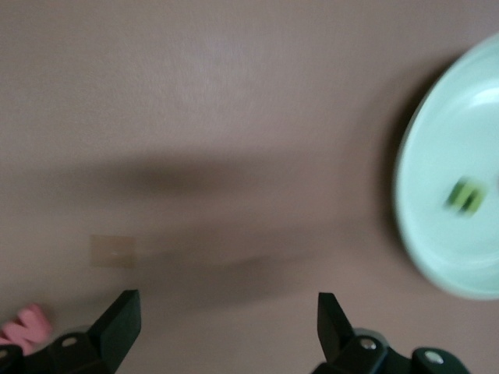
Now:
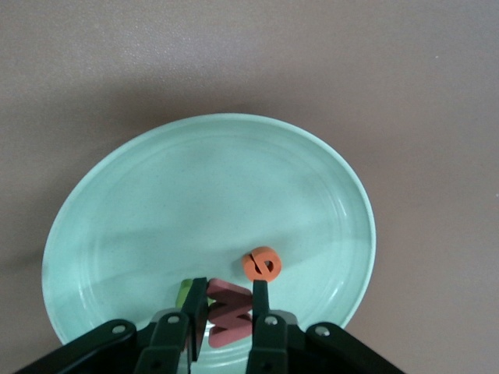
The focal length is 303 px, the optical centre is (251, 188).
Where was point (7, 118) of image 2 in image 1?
[389, 15]
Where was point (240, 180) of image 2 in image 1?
out of view
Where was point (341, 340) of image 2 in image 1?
on the gripper
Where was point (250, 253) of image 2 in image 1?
out of view
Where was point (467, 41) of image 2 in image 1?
out of view
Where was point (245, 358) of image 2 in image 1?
[490, 266]
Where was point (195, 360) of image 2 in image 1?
on the gripper
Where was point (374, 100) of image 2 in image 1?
out of view
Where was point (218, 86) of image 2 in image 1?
out of view
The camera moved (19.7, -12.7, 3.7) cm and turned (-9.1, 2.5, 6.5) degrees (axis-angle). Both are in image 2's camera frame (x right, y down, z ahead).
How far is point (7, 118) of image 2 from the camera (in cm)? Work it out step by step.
Same point in image 1: (389, 15)
Lens distortion: small
With the camera's turn undone = (389, 15) rotated by (9.1, -2.5, -6.5) degrees = (363, -68)
Disparity in x = 363 - 7 = 356 px
Pixels from centre = 363 - 251 = 112 px
Depth = (focal length * move right - pixels from centre * move ahead) / disparity = (303 * 19.7 - 112 * 3.7) / 356 = (5969.1 - 414.4) / 356 = 5554.7 / 356 = 15.6 cm
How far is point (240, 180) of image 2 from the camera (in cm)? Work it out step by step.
Same point in image 1: out of view, so can't triangulate
Depth by eye ~ 18.8 cm
